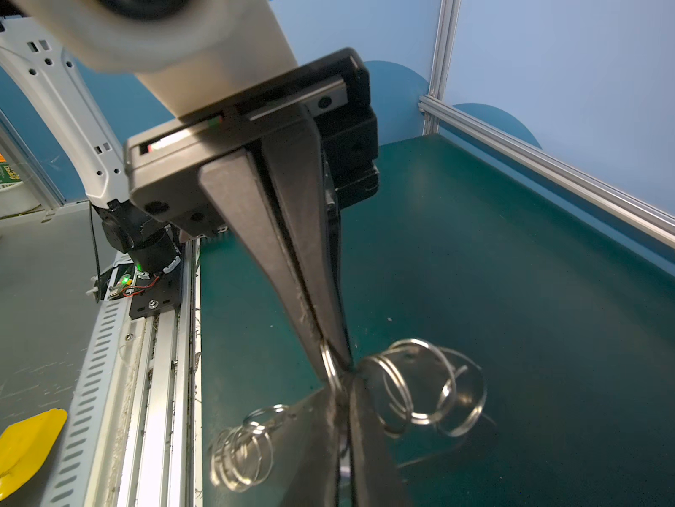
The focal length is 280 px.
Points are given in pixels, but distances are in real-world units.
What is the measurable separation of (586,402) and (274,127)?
433 millimetres

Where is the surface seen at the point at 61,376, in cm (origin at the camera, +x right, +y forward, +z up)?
(-35.8, 38.2, -14.8)

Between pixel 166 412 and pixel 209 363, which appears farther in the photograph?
pixel 209 363

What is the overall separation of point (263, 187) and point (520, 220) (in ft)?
1.98

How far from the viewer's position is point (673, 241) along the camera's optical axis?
403 millimetres

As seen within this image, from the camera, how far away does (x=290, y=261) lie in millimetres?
103

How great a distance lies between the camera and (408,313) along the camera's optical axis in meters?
0.43

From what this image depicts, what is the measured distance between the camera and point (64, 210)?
0.65m

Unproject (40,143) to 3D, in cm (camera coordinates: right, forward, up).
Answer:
(-62.7, 58.5, 21.8)

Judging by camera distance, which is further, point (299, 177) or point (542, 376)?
point (542, 376)

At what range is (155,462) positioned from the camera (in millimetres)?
318

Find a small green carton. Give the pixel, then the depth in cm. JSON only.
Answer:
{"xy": [4, 172], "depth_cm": 60.9}

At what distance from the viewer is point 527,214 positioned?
57.2 centimetres

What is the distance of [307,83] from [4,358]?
56.5 centimetres

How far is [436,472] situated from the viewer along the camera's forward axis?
298mm

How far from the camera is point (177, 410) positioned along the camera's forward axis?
351 mm

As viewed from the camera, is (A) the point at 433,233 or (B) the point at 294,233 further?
(A) the point at 433,233

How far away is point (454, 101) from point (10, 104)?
1.01 metres
